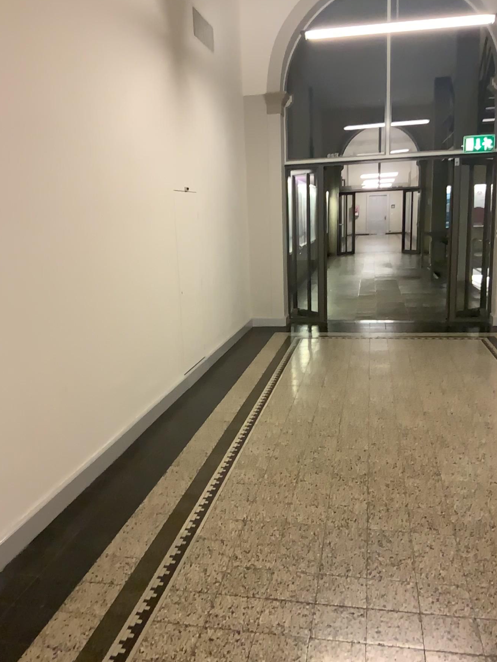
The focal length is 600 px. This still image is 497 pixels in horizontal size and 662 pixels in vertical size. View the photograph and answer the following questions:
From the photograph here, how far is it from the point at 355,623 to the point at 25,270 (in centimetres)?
211

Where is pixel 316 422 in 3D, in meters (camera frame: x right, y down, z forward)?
(0.49, 0.66, 4.35)

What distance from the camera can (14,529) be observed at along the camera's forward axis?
2745 mm

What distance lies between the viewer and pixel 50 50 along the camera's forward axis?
10.1 feet

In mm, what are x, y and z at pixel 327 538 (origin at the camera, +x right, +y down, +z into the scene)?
(370, 973, 2824)

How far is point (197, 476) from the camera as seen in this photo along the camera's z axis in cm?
354

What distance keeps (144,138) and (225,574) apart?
3216 millimetres

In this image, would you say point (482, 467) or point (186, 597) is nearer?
point (186, 597)

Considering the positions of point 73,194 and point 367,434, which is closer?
point 73,194

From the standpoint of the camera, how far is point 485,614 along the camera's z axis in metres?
2.27

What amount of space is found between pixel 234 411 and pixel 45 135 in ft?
8.08

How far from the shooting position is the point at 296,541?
9.22 ft

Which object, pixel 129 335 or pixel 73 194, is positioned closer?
pixel 73 194

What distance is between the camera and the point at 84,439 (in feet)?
11.5

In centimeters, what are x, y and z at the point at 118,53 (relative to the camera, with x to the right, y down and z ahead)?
(-86, -184, 398)

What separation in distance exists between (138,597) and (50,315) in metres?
1.46

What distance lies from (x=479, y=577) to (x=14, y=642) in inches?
72.4

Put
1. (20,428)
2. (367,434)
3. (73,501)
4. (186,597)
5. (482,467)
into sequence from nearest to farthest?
(186,597)
(20,428)
(73,501)
(482,467)
(367,434)

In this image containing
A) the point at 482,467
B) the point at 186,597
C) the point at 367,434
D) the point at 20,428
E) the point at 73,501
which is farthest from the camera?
the point at 367,434

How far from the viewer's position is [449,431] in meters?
4.11

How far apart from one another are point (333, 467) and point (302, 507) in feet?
1.74

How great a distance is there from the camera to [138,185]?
14.3 feet

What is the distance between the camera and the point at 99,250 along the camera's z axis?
3665 mm
